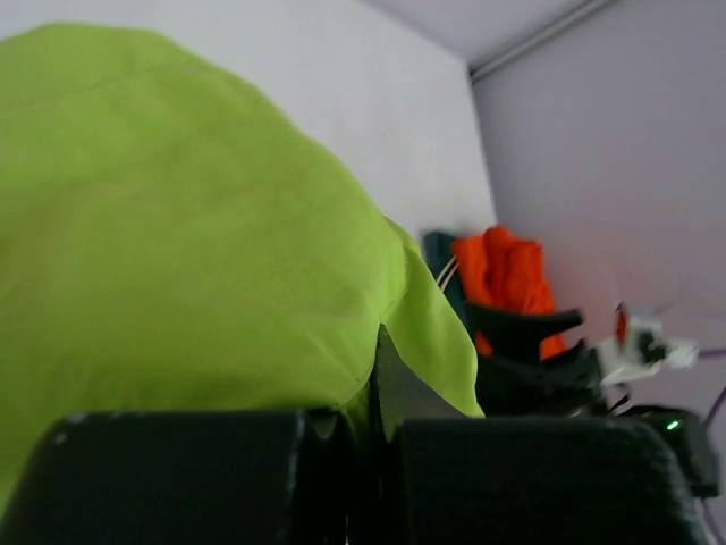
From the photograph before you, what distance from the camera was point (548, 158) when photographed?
0.834 metres

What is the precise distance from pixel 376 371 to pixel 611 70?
34.27 inches

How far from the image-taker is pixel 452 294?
652 mm

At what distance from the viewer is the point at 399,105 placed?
0.732m

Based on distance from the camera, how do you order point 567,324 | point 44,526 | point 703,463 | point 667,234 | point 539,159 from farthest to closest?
point 539,159
point 667,234
point 567,324
point 703,463
point 44,526

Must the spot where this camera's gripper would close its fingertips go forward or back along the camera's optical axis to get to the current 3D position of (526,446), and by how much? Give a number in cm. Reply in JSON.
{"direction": "back", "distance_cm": 11.6}

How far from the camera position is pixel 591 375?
398 millimetres

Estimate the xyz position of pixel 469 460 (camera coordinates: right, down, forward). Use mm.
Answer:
(8, 13, 33)

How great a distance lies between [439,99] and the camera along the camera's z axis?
0.826 m

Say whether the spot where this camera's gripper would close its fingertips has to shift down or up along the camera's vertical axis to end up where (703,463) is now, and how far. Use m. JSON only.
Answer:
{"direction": "down", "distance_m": 0.134}

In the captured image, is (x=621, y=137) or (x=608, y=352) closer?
(x=608, y=352)

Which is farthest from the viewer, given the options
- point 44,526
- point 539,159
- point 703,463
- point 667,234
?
point 539,159

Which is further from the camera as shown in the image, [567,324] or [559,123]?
[559,123]

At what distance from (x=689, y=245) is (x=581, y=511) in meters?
0.814

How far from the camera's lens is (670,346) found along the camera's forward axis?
14.96 inches

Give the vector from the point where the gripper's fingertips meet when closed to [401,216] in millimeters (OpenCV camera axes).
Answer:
(60, -110, 520)

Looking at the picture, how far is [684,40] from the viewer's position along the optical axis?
2.239 ft

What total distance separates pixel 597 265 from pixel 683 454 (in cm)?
47.4

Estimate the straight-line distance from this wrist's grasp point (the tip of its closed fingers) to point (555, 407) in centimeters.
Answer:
30.9

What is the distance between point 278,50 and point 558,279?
60.9cm

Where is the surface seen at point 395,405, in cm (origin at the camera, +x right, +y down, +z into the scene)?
(0.6, 2.3, 8.0)

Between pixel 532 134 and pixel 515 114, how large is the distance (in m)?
0.061

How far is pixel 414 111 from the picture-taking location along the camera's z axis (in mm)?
758

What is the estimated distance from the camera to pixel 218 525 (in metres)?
0.030

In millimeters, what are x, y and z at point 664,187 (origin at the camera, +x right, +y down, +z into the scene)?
(483, -144, 700)

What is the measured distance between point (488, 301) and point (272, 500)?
664 millimetres

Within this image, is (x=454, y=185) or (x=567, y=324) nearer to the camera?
(x=567, y=324)
